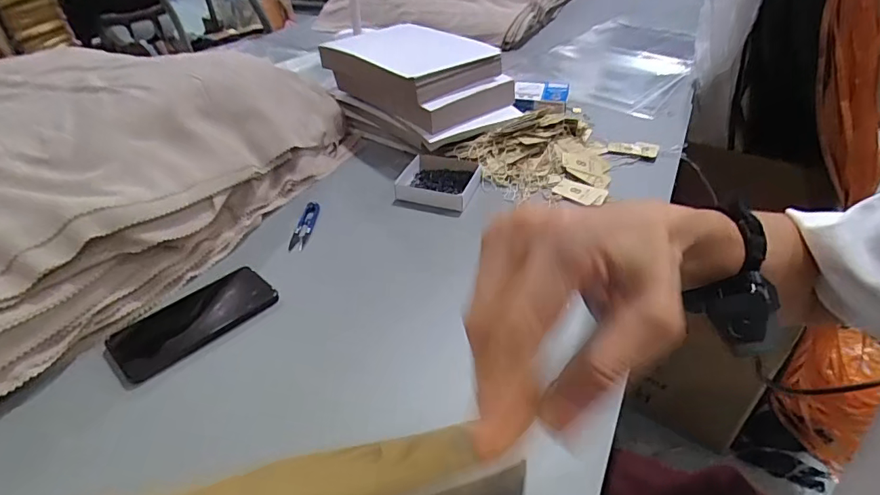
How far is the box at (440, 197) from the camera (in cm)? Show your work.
Endpoints: (399, 175), (475, 190)
Physical size ≈ 11.9 cm
Size in pixels = √((475 - 399)² + (190 - 175)²) = 77 px
Focal length ≈ 490 px
Distance = focal length · physical size / size in pixels = 490 · 11.9 / 77 = 75.7 cm
